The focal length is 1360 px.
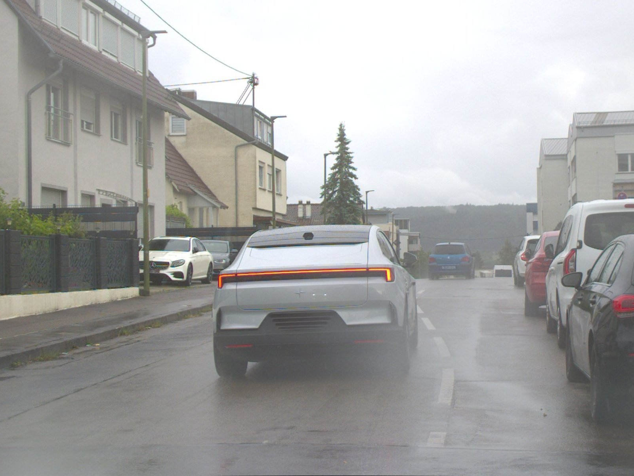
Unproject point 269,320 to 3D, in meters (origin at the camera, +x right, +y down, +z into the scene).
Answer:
(-0.44, 0.77, 12.72)

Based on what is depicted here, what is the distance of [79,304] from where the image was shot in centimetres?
2631

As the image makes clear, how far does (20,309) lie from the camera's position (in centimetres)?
2307

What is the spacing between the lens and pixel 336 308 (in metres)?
12.6

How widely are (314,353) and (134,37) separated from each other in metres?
33.4

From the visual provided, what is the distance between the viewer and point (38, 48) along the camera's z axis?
3495 cm

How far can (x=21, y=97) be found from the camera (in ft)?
113

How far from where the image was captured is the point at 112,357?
58.8ft

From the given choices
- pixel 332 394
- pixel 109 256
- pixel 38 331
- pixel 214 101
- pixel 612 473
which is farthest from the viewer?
pixel 214 101

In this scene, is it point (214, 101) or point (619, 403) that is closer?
point (619, 403)

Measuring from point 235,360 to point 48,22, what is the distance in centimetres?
2434

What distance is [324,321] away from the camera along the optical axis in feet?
41.5

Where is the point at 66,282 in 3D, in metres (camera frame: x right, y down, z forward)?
(-4.77, 0.84, 25.88)

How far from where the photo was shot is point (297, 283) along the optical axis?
41.7ft

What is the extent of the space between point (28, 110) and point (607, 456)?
1057 inches

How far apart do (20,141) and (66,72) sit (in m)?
3.58

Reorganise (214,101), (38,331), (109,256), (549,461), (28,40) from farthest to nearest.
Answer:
(214,101) → (28,40) → (109,256) → (38,331) → (549,461)

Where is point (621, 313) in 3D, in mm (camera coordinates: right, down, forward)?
(2190, 537, 9742)

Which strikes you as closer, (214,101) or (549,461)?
(549,461)

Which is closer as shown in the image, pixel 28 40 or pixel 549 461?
pixel 549 461

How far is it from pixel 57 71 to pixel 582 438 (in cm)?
2861

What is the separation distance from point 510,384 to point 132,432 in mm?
4269

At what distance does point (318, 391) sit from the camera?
40.9 ft
